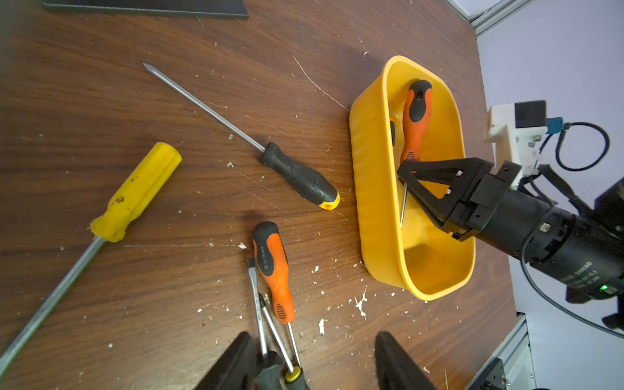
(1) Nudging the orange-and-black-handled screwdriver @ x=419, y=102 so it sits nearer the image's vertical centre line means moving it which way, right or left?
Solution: Left.
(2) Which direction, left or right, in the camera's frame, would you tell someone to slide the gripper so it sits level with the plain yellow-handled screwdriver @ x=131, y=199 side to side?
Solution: Left.
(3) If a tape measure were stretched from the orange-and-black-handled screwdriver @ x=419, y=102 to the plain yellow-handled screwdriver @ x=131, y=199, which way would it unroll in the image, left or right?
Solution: Left.
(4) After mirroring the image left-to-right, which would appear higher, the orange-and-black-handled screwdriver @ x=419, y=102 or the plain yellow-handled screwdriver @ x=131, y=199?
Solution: The orange-and-black-handled screwdriver.
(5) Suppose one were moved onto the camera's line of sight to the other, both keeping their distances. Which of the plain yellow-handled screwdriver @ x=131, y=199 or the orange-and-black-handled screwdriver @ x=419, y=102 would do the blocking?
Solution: The plain yellow-handled screwdriver.
